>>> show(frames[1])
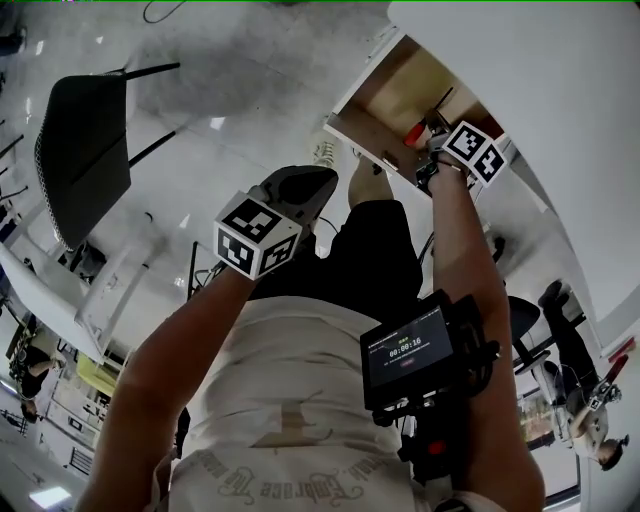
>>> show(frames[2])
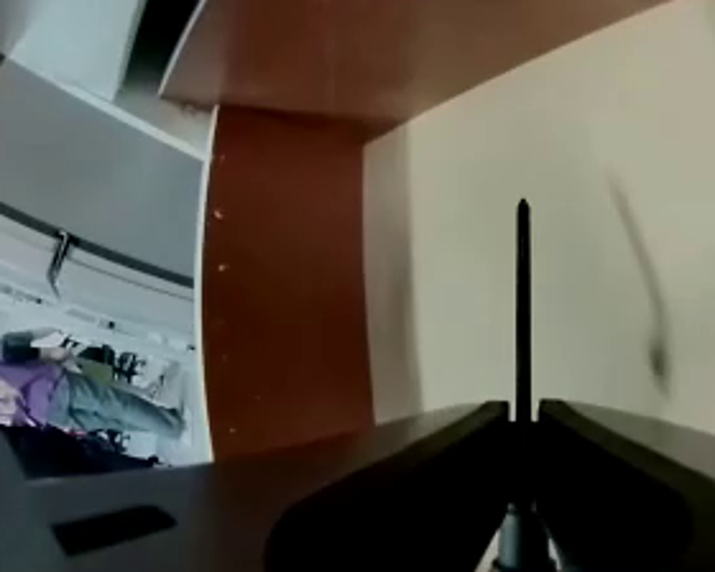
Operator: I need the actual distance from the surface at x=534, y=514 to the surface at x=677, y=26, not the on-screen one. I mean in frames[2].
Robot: ~18.6 centimetres
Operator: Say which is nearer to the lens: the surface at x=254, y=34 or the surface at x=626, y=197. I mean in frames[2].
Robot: the surface at x=626, y=197
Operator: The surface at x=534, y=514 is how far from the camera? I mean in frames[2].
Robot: ~10.3 centimetres
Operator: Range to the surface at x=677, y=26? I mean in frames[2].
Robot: ~9.0 centimetres
